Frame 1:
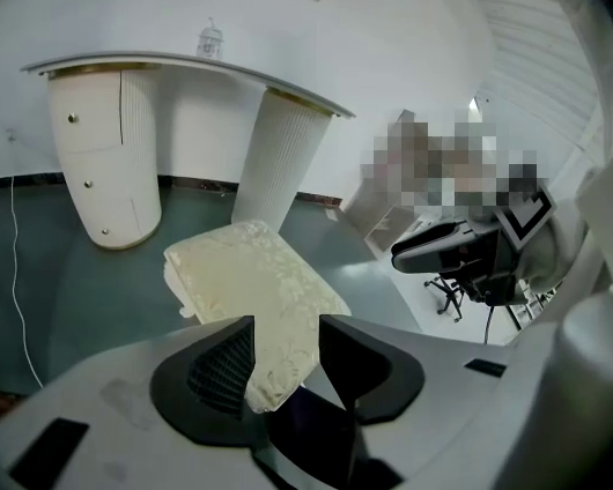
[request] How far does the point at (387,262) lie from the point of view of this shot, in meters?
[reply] 1.844
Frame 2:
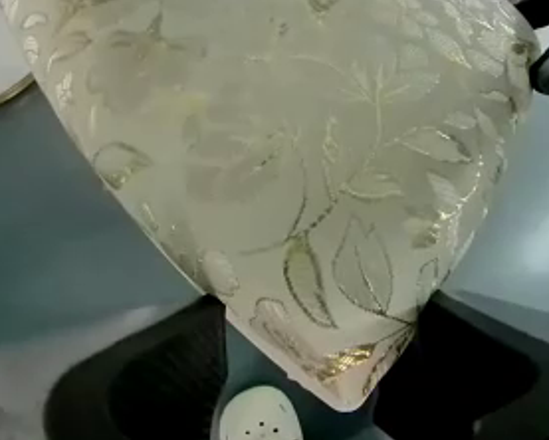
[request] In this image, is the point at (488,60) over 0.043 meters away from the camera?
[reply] yep
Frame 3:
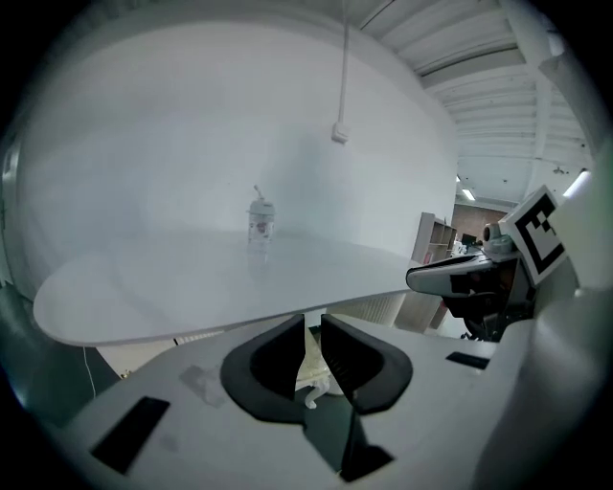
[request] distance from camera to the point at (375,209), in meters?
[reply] 0.865
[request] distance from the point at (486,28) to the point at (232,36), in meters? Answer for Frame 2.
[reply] 0.113
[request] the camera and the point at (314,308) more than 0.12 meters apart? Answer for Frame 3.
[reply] yep
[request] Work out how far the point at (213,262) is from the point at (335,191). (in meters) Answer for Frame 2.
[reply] 0.039
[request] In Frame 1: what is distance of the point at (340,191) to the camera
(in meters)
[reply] 1.508
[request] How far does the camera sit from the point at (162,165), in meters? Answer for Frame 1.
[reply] 0.750
